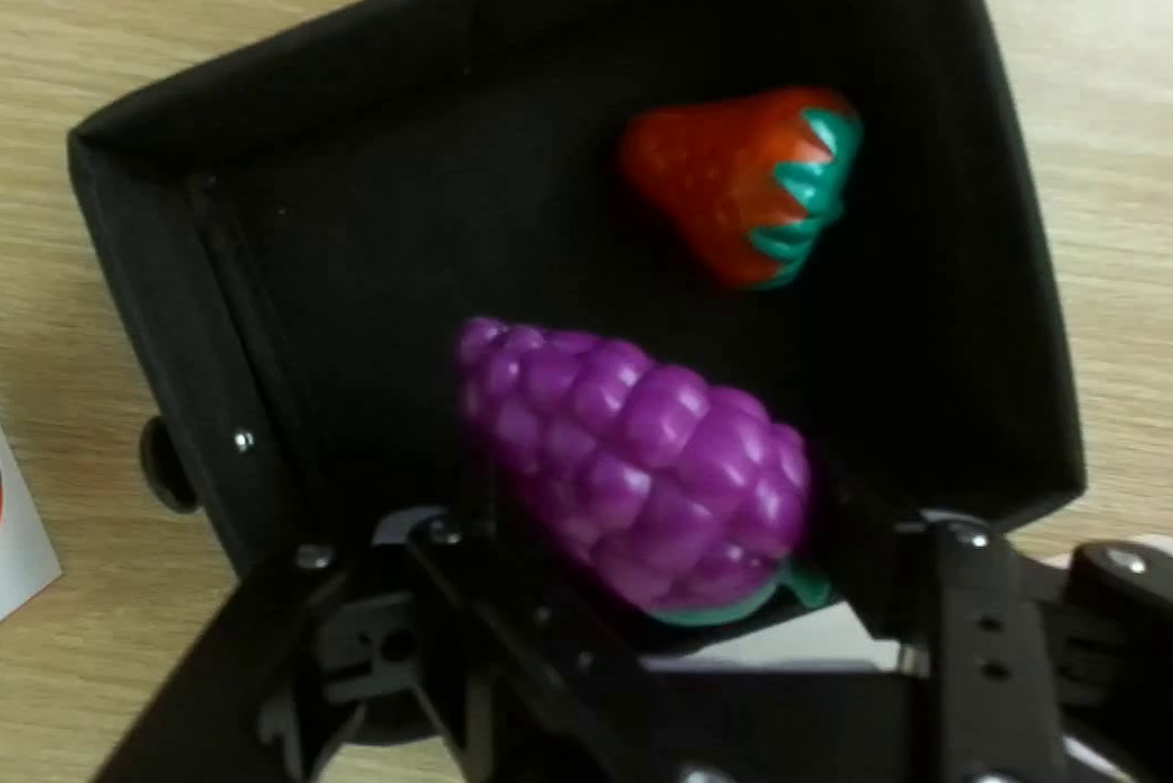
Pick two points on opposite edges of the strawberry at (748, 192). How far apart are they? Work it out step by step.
Real span ≈ 4.2 cm
Edge pixels: (733, 100), (764, 288)
Span in pixels = √((764 - 733)² + (288 - 100)²) = 191 px
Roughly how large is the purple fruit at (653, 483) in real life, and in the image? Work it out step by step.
Real span ≈ 6.7 cm
Edge pixels: (460, 400), (797, 545)
Span in pixels = √((797 - 460)² + (545 - 400)²) = 367 px
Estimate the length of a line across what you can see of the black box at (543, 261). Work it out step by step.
Real span ≈ 17.4 cm
Edge pixels: (109, 286), (1042, 233)
Span in pixels = √((1042 - 109)² + (286 - 233)²) = 935 px
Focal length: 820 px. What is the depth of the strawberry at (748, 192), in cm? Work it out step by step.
Distance from the camera = focal length × real span / span in pixels = 820 × 4.2 / 191 = 18.0 cm
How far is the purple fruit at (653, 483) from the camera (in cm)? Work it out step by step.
Distance from the camera = focal length × real span / span in pixels = 820 × 6.7 / 367 = 15.0 cm
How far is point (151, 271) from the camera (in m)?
0.163
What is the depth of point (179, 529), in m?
0.228
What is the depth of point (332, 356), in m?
0.217
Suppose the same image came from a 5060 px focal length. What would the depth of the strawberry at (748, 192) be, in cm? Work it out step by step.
Distance from the camera = focal length × real span / span in pixels = 5060 × 4.2 / 191 = 111.3 cm
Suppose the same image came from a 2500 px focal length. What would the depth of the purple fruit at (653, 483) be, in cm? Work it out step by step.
Distance from the camera = focal length × real span / span in pixels = 2500 × 6.7 / 367 = 45.6 cm
